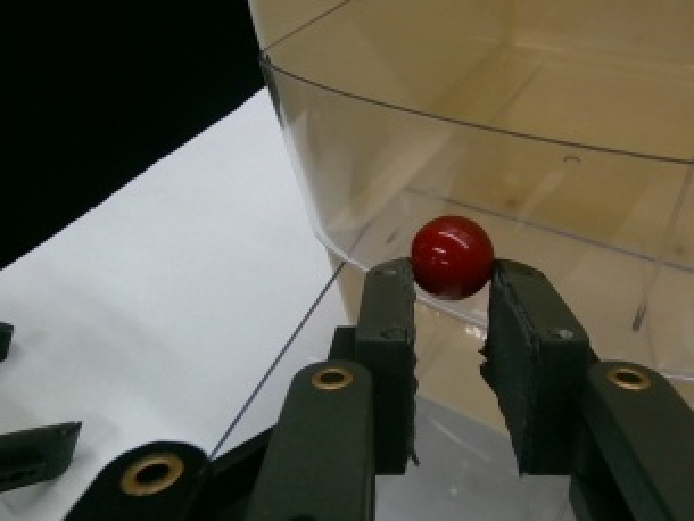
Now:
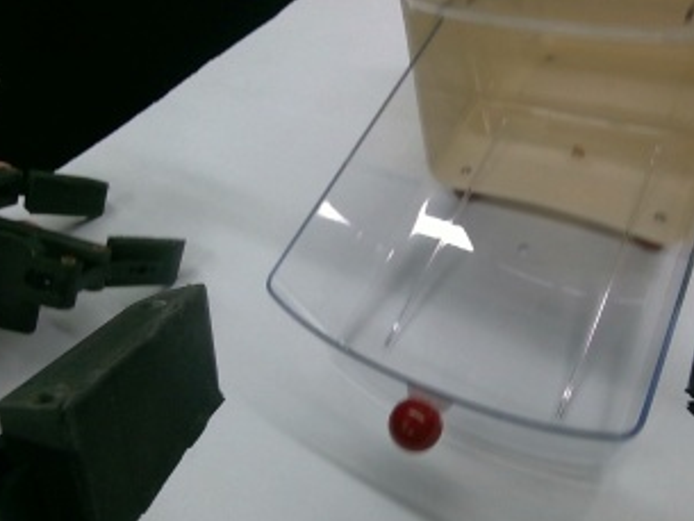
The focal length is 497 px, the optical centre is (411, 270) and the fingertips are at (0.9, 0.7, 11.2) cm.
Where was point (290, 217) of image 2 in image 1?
[211, 385]
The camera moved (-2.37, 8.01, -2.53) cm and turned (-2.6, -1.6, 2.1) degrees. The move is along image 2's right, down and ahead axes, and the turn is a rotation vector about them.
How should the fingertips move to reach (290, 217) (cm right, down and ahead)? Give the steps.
In image 1: (211, 385)
Lens distortion: small
Corrected for the turn = (211, 385) rotated by (2.6, 1.6, -2.1) degrees = (233, 367)
Disparity in y = 367 - 217 = 150 px
Pixels from centre = 367 - 270 = 97 px
Depth = (focal length * move down - pixels from centre * move ahead) / disparity = (497 * 8.01 - 97 * (-2.53)) / 150 = (3980.97 - (-245.41)) / 150 = 4226.38 / 150 = 28.2 cm
Right of the camera = (x - centre x) * depth / focal length = (290 - 411) * 28.2 / 497 = -6.9 cm
Down from the camera = (y - centre y) * depth / focal length = (217 - 270) * 28.2 / 497 = -3.0 cm
Offset = (right, down, depth) - fingertips = (-6.9, -3.0, 28.2) - (0.9, 0.7, 11.2) = (-7.8, -3.7, 17.0) cm
If I closed now, would that point be between the fingertips? no
